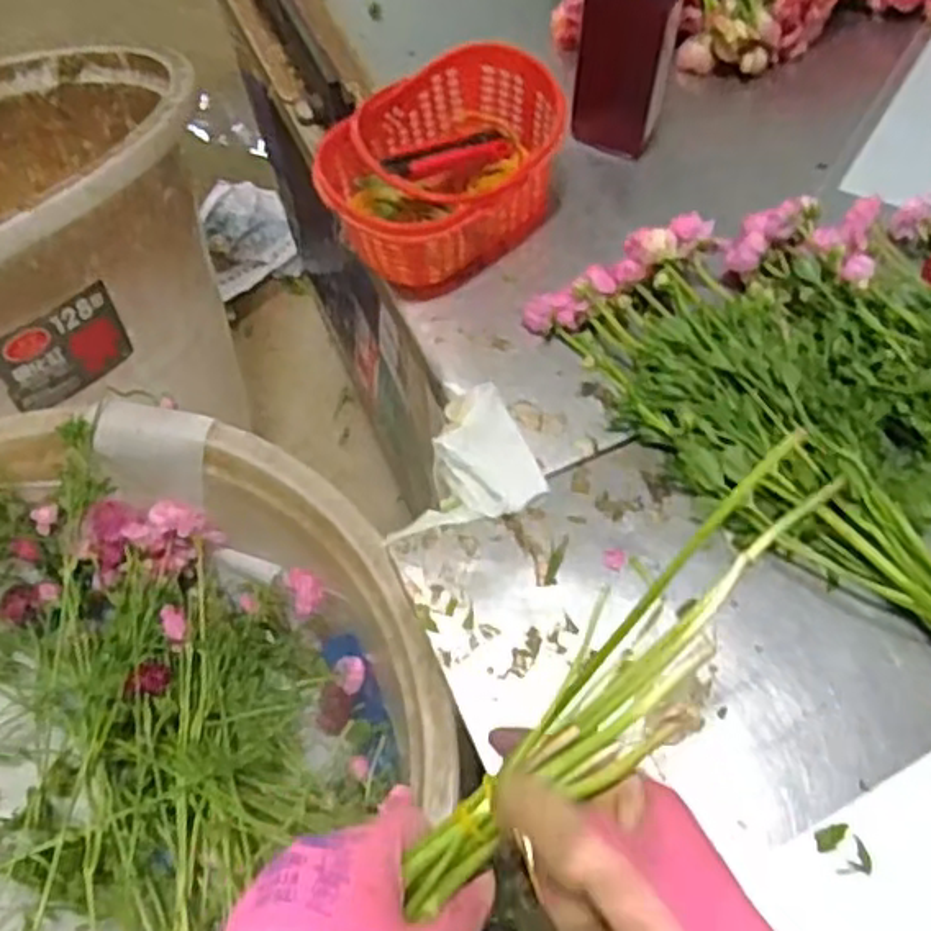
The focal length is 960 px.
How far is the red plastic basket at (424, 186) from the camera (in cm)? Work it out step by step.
Edge pixels: (344, 235), (561, 89)
Actual size ≈ 21.0 cm
Apparent size = √((561 - 344)² + (235 - 89)²) = 262 px
Distance from the camera = focal length · actual size / apparent size = 960 · 21.0 / 262 = 76.9 cm
